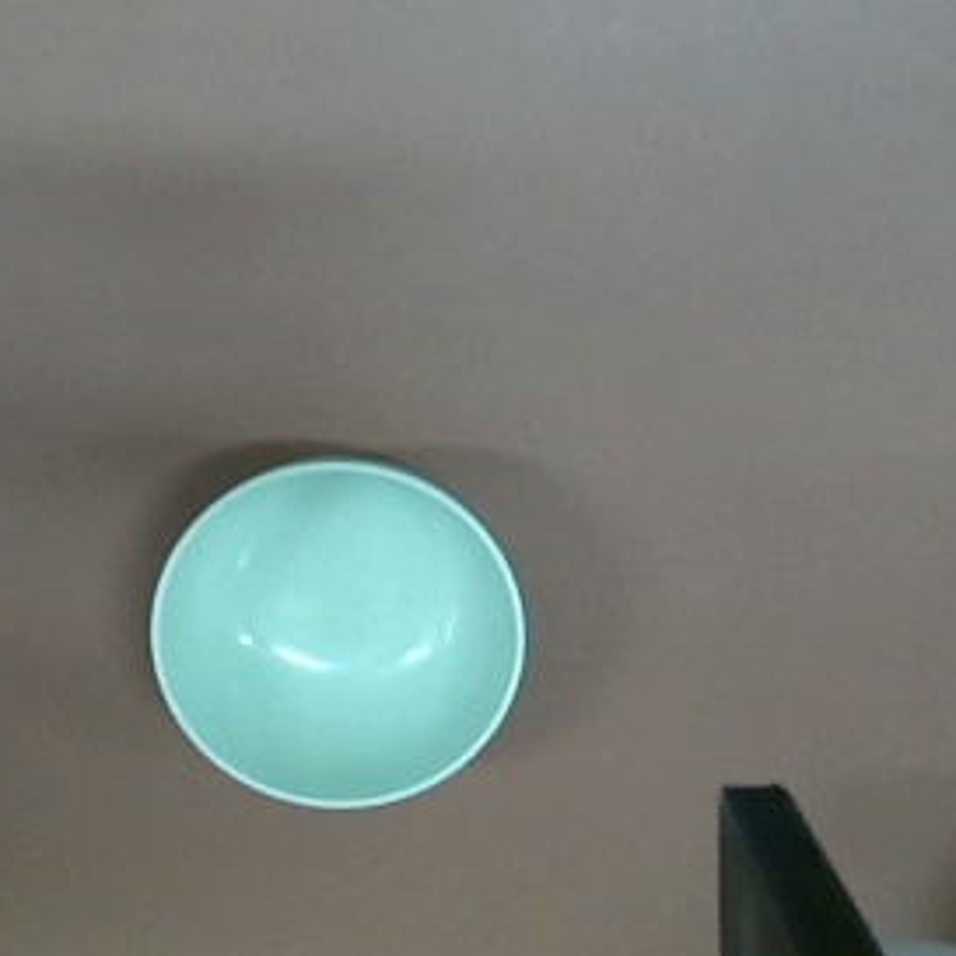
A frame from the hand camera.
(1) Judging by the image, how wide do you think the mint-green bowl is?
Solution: 5.5 inches, roughly.
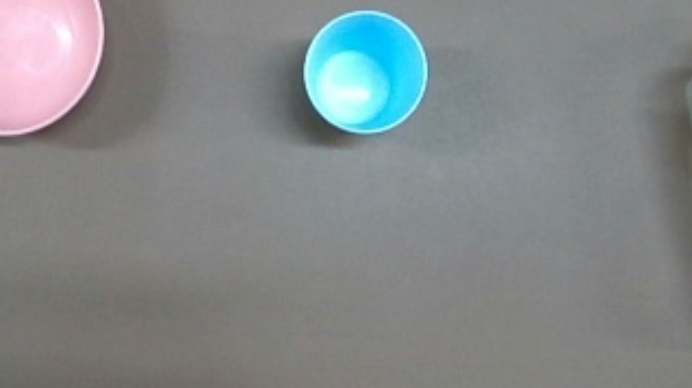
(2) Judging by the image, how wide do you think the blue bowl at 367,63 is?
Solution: 3.2 inches, roughly.
